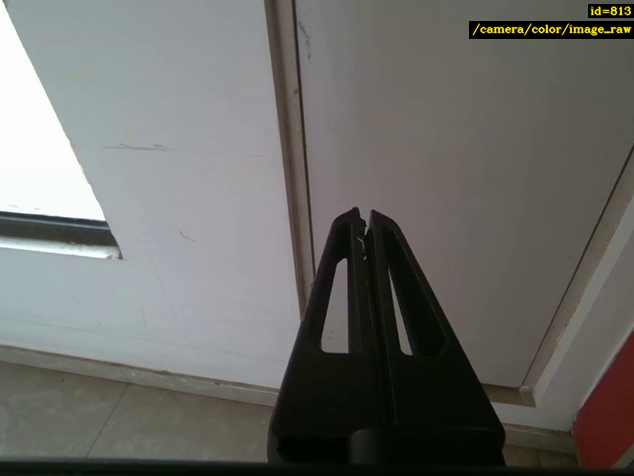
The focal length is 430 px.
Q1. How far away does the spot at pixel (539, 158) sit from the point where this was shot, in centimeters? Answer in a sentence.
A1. It's 66.7cm away.

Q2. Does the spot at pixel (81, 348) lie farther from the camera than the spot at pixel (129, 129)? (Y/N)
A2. Y

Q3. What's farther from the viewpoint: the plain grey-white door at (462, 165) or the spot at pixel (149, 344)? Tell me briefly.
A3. Looks like the spot at pixel (149, 344).

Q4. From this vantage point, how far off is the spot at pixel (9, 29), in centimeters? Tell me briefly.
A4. 73.8cm or so.

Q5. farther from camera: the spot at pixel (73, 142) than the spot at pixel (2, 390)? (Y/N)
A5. N

